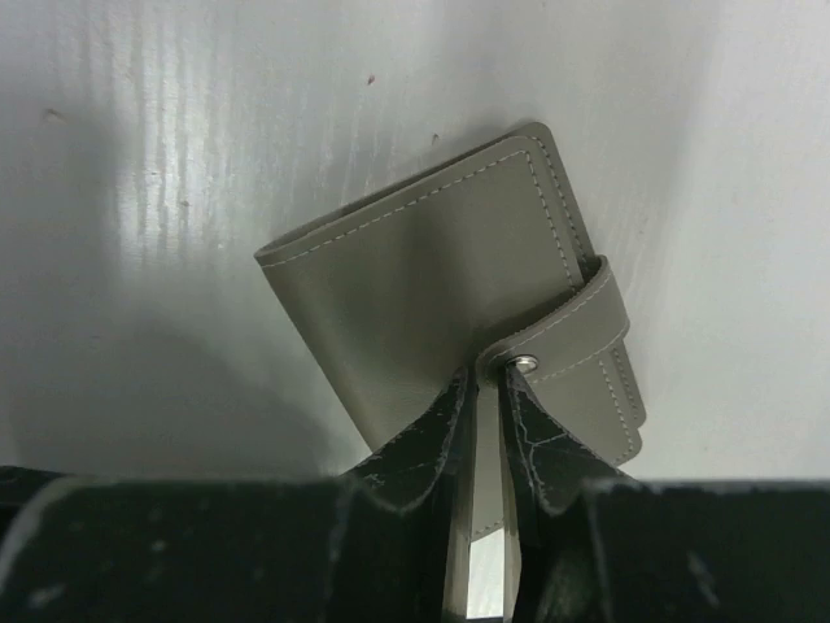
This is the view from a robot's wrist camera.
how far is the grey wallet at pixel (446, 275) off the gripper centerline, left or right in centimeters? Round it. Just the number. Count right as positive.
-1
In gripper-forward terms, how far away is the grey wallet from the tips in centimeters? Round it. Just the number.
2
